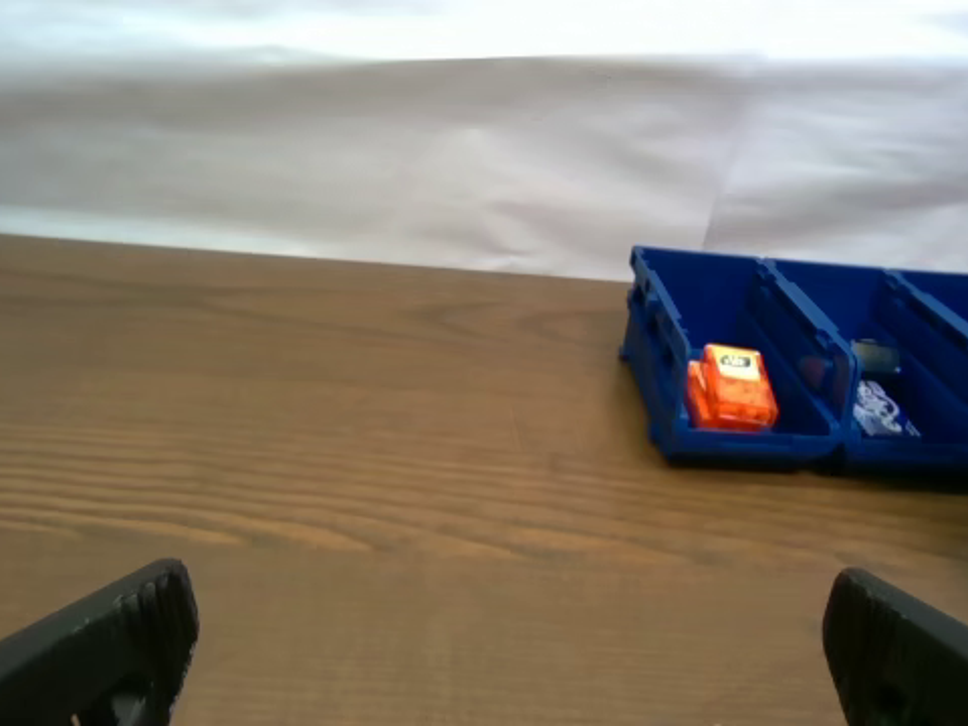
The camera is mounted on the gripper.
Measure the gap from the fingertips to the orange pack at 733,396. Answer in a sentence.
Right now, the orange pack at 733,396 is 324mm from the gripper tips.

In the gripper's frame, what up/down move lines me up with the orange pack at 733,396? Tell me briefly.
Go 116mm down.

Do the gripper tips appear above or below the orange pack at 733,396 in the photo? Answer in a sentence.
In the photo, the gripper tips are below the orange pack at 733,396.

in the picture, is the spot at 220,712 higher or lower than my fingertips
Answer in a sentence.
The spot at 220,712 is lower in the picture.

